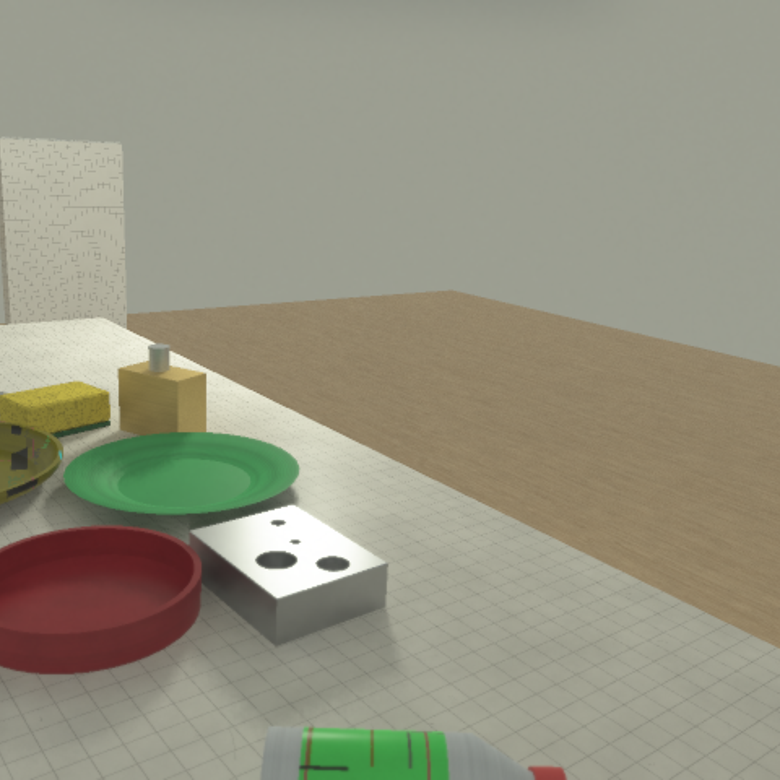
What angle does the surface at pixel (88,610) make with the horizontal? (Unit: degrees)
0°.
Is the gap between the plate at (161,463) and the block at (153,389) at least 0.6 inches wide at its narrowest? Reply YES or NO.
NO.
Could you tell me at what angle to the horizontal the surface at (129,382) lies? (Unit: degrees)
90°.
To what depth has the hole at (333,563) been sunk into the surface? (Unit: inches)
0.2 inches.
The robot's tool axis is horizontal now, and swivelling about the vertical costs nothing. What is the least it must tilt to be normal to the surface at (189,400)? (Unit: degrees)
0°.
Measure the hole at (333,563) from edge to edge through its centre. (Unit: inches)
0.9 inches.
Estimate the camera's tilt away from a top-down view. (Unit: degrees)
75°.
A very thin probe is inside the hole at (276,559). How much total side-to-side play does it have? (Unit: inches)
1.1 inches.
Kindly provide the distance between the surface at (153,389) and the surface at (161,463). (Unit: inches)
3.8 inches.
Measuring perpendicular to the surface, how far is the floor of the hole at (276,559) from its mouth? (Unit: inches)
0.5 inches.
